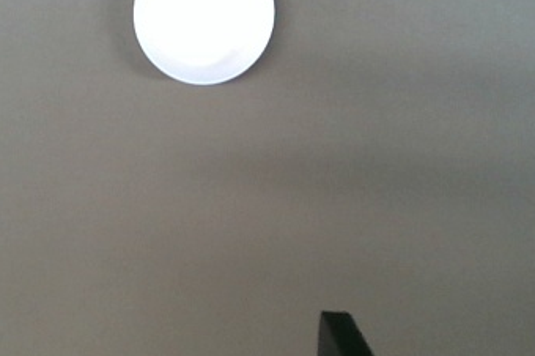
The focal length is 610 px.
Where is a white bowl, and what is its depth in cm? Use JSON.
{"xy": [205, 14], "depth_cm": 55.8}
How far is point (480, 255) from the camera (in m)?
0.608
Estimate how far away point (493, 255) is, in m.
0.609
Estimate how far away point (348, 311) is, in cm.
61.9
